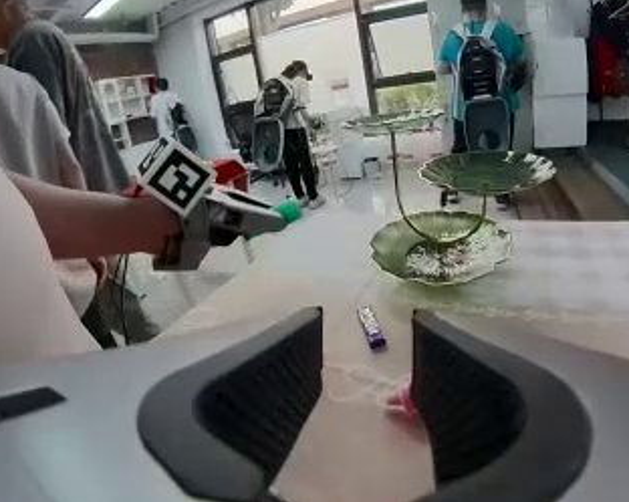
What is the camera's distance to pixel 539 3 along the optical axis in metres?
1.63

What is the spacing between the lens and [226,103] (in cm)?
452.6

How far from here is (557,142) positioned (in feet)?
7.01

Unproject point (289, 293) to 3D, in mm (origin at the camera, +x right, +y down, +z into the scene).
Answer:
(-45, 75, 563)

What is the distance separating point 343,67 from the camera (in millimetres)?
3386

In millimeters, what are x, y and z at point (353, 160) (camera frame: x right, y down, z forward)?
(450, -1060, 3479)

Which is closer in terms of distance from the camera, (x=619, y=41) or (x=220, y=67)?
(x=619, y=41)

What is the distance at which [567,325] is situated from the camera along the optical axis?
32.9 centimetres

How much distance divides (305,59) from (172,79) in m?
2.50

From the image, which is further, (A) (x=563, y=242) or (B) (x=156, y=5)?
(B) (x=156, y=5)

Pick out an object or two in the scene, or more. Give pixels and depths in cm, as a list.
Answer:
- green three-dish stand (442, 248): 52.7 cm

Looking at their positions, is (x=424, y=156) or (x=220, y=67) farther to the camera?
(x=220, y=67)

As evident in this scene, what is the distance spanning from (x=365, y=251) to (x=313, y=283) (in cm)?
13.2

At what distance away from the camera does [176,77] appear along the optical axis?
4.43 metres

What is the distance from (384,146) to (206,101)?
2.98 meters

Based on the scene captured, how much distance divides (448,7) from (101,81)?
189.22 inches

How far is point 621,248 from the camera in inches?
15.23

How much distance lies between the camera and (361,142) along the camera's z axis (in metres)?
3.35
